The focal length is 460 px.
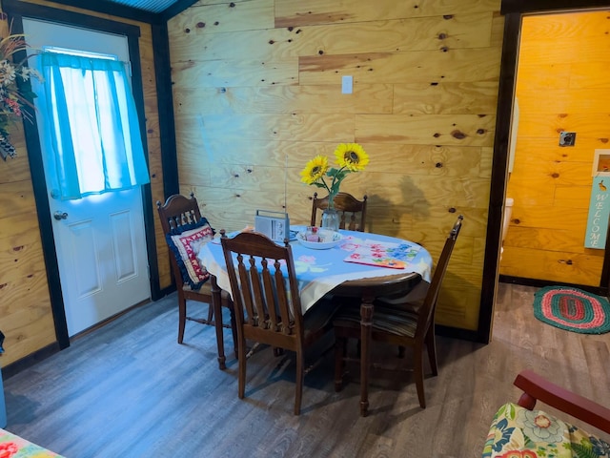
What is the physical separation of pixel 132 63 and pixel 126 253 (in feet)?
4.68

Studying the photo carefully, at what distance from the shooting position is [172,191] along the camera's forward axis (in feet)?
12.8

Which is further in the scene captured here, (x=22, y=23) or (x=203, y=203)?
(x=203, y=203)

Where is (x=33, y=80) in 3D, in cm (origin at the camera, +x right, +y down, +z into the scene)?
(-160, -87, 271)

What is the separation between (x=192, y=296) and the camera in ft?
9.64

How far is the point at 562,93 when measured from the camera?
3.76m

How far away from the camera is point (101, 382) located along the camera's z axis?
2.69 m

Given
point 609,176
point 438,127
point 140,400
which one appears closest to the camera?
point 140,400

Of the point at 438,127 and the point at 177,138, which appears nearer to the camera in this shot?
the point at 438,127

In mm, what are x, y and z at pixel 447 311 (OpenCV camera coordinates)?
(1002, 580, 3225)

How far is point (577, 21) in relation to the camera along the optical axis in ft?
11.8

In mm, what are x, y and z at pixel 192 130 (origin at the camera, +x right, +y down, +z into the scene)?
(-935, -816, 3793)

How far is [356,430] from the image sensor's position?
2.28m

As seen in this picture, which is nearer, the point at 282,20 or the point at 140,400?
the point at 140,400

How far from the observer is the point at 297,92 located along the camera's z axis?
3.33 meters

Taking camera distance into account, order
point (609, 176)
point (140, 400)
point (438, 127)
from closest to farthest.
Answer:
point (140, 400)
point (438, 127)
point (609, 176)

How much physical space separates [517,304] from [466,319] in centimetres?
87

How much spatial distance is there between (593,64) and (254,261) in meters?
3.23

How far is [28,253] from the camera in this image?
2.78m

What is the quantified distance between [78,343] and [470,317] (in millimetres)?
2690

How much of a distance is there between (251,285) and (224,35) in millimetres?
2140

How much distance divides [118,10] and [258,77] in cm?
107

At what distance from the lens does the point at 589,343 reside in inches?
124
